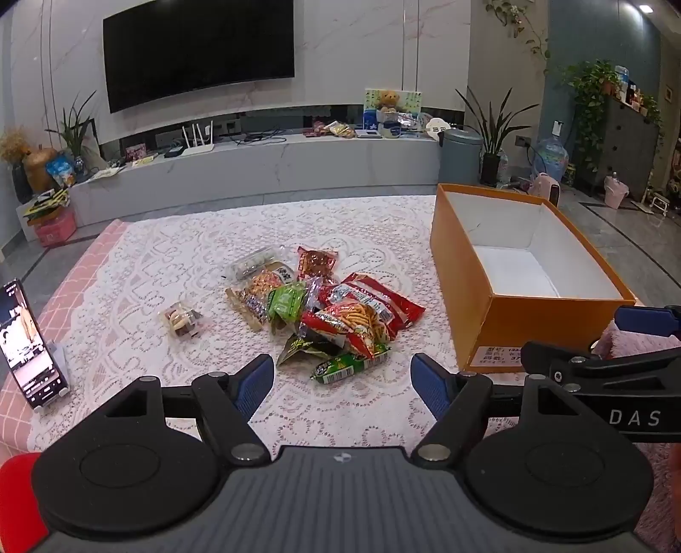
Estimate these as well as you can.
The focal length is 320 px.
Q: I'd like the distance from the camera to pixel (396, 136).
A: 171.2cm
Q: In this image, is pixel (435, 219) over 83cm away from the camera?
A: no
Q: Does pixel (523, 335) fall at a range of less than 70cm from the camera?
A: yes
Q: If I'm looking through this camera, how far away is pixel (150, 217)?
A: 161.3cm
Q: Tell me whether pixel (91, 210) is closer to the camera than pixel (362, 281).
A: no
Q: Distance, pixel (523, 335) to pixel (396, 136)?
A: 170.6cm
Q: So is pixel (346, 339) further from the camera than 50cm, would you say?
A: no
